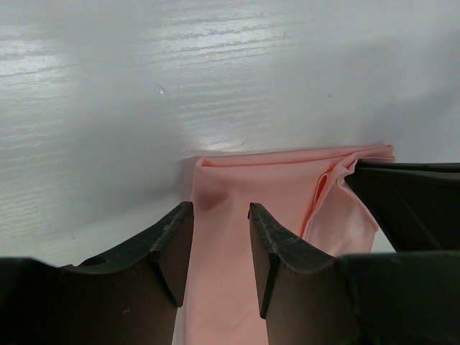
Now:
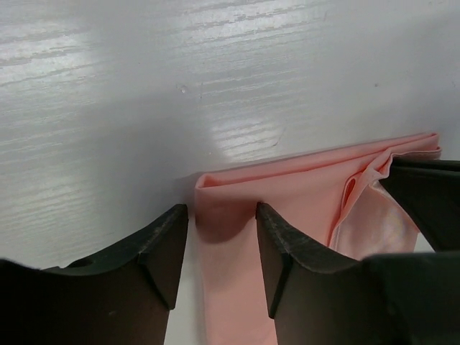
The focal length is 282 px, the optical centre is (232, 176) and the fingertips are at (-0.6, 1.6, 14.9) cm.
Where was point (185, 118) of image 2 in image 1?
[163, 116]
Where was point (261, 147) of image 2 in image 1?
[231, 146]
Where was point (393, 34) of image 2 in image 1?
[341, 53]
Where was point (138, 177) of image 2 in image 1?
[119, 169]
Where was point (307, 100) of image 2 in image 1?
[270, 106]
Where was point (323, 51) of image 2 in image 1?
[283, 64]
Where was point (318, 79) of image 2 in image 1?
[280, 88]
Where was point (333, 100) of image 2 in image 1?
[293, 107]
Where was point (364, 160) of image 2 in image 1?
[334, 160]
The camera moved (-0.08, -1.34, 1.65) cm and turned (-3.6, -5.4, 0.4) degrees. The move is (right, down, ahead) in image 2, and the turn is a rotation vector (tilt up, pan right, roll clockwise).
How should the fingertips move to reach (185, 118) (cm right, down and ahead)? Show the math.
Match in image 1: (163, 116)
Lens distortion: small
Corrected for the turn = (163, 116) rotated by (3.6, 5.4, -0.4) degrees = (189, 99)
Disparity in y = 99 - 118 = -19 px
Pixels from centre = 99 - 176 = -77 px
Depth = (focal length * move down - pixels from centre * move ahead) / disparity = (282 * (-1.34) - (-77) * 1.65) / (-19) = (-377.88 - (-127.05)) / (-19) = -250.83 / (-19) = 13.2 cm
Right of the camera = (x - centre x) * depth / focal length = (185 - 232) * 13.2 / 282 = -2.2 cm
Down from the camera = (y - centre y) * depth / focal length = (118 - 176) * 13.2 / 282 = -2.7 cm
Offset = (right, down, depth) - fingertips = (-2.2, -2.7, 13.2) - (-0.6, 1.6, 14.9) = (-1.6, -4.3, -1.7) cm
Between the fingers? no
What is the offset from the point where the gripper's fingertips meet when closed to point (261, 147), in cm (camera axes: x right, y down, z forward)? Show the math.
Match in image 1: (231, 146)
Lens distortion: small
Corrected for the turn = (231, 146) rotated by (3.6, 5.4, -0.4) degrees = (257, 128)
Disparity in y = 128 - 147 = -19 px
Pixels from centre = 128 - 176 = -48 px
Depth = (focal length * move down - pixels from centre * move ahead) / disparity = (282 * (-1.34) - (-48) * 1.65) / (-19) = (-377.88 - (-79.2)) / (-19) = -298.68 / (-19) = 15.7 cm
Right of the camera = (x - centre x) * depth / focal length = (261 - 232) * 15.7 / 282 = 1.6 cm
Down from the camera = (y - centre y) * depth / focal length = (147 - 176) * 15.7 / 282 = -1.6 cm
Offset = (right, down, depth) - fingertips = (1.6, -1.6, 15.7) - (-0.6, 1.6, 14.9) = (2.2, -3.2, 0.8) cm
Between the fingers? no
